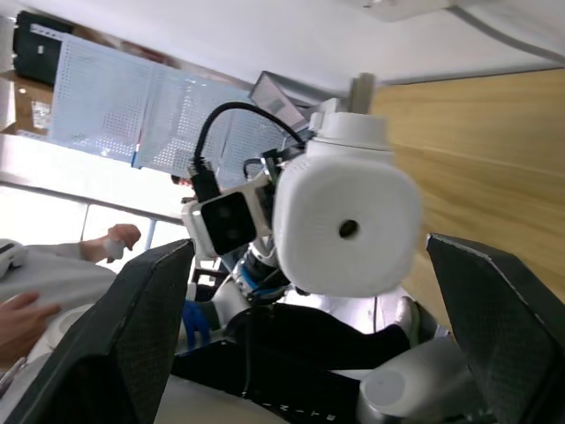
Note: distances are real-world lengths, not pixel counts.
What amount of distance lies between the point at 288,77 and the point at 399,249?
3.372 feet

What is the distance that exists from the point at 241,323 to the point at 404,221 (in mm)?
361

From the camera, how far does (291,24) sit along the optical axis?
0.513 metres

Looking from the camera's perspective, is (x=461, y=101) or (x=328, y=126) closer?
(x=328, y=126)

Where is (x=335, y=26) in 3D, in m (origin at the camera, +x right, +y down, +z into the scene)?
(0.070, -0.244, 0.455)

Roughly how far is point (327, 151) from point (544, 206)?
302 mm

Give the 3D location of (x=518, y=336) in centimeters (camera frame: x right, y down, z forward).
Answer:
(4.5, 2.4, 6.6)

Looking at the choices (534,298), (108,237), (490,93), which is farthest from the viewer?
(108,237)

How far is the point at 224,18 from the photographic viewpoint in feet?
2.024

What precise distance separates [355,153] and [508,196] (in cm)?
31.9

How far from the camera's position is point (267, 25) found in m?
0.568

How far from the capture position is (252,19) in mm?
562

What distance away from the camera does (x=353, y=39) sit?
48.7cm

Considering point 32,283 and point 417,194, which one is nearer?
point 417,194

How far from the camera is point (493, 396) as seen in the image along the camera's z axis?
73mm

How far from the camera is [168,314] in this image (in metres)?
0.082

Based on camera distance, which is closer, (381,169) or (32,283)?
(381,169)

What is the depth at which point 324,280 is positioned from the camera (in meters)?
0.128

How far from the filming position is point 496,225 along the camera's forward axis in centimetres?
36.3

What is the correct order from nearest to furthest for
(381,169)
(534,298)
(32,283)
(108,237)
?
(534,298) → (381,169) → (32,283) → (108,237)

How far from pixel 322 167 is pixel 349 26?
0.397 metres

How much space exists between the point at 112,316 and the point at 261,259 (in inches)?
12.81

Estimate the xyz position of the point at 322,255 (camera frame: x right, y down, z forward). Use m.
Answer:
(0.014, 0.017, 0.127)
